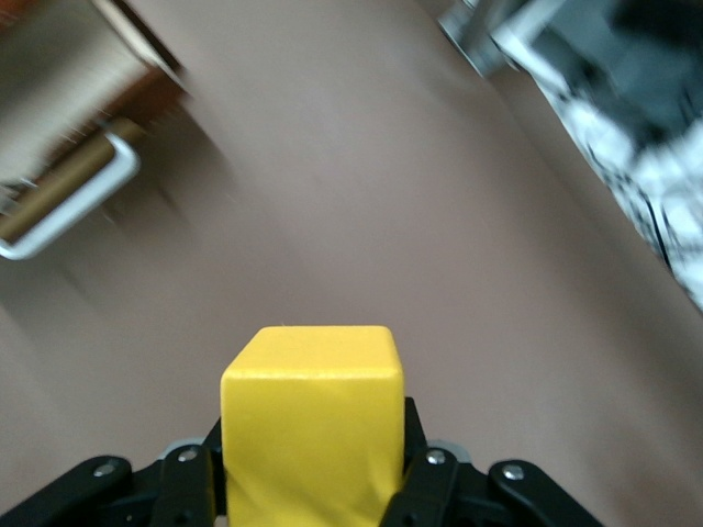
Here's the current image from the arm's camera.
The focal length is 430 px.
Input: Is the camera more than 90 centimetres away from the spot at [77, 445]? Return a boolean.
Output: false
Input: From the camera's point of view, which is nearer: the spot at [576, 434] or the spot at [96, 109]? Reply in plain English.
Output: That would be the spot at [96, 109].
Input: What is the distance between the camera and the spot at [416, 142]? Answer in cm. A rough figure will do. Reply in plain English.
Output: Estimated at 56 centimetres.
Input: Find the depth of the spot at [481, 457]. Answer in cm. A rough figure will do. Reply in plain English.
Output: 56 centimetres or so.
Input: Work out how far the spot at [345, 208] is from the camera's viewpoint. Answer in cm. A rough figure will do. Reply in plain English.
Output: That's 56 centimetres.
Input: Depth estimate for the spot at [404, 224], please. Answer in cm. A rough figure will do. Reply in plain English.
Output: Somewhere near 56 centimetres.
